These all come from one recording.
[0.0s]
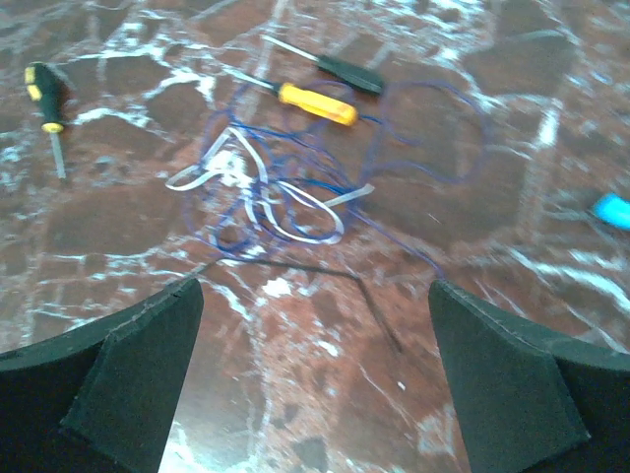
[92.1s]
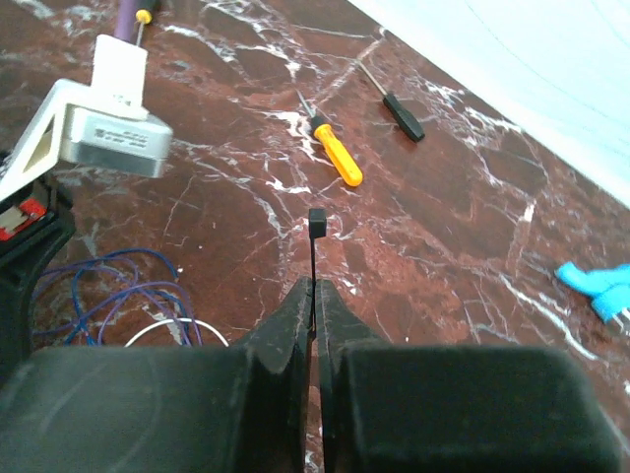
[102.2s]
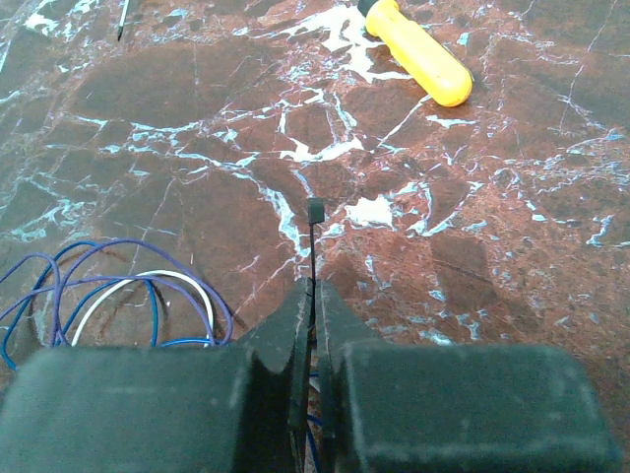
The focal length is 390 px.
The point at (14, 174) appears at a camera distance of 26 centimeters.
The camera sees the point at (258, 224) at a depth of 18 centimeters.
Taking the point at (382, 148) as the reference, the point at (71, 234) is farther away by 4 centimeters.
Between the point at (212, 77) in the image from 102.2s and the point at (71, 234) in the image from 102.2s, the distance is 13 centimeters.
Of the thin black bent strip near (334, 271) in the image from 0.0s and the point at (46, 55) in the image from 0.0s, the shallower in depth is the thin black bent strip near (334, 271) in the image from 0.0s.
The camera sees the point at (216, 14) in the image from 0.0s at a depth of 43 centimeters.
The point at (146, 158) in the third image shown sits 23 centimeters from the camera.
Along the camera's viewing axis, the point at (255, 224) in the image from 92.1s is 33 centimeters out.
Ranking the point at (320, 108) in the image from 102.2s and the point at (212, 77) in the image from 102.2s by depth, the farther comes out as the point at (212, 77) in the image from 102.2s.
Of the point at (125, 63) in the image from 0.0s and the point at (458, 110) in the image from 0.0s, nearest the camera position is the point at (458, 110) in the image from 0.0s.
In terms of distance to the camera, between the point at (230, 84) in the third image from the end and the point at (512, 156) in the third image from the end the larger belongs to the point at (230, 84) in the third image from the end.
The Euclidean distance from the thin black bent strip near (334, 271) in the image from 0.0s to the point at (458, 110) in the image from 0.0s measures 18 centimeters.
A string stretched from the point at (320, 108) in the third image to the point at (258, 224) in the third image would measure 7 centimeters.
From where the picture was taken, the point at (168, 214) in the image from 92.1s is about 31 centimeters away.
